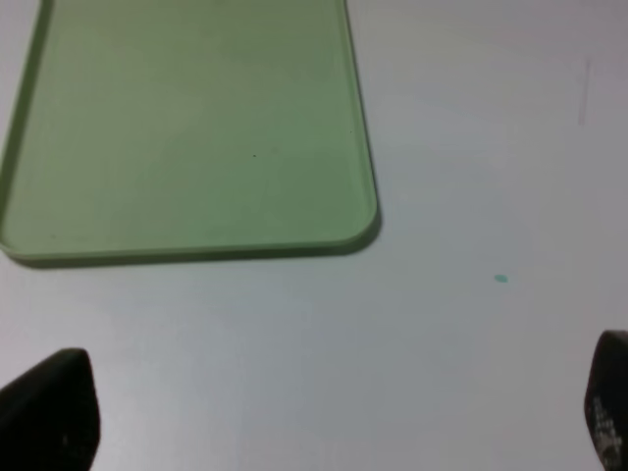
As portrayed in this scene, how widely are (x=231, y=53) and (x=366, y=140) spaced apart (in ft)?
0.455

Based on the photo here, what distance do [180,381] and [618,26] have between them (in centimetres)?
46.5

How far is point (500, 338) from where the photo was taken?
14.27 inches

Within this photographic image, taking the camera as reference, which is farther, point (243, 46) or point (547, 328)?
point (243, 46)

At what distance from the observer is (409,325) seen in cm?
36.5

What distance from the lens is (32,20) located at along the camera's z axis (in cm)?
50.5

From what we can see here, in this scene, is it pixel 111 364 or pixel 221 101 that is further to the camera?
pixel 221 101

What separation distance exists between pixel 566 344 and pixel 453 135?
0.562 ft

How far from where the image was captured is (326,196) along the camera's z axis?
41.3 centimetres

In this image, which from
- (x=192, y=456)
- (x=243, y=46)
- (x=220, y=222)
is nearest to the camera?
(x=192, y=456)

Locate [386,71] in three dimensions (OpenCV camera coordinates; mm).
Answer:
(59, -131, 484)

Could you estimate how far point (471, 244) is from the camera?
1.305 feet

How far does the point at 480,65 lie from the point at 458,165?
4.29 inches

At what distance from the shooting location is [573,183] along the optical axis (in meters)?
0.427

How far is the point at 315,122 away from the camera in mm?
450

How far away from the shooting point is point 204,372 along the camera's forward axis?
34.6cm

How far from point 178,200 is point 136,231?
1.36 inches

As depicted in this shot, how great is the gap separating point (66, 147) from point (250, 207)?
5.61 inches

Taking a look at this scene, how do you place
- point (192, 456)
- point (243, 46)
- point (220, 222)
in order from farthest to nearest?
point (243, 46) > point (220, 222) > point (192, 456)

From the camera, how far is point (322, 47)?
19.43 inches

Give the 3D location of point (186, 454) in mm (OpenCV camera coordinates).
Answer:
(-67, 119, 322)

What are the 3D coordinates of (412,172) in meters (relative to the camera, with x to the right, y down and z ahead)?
(0.072, -0.043, 0.429)

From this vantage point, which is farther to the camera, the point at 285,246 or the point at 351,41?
the point at 351,41
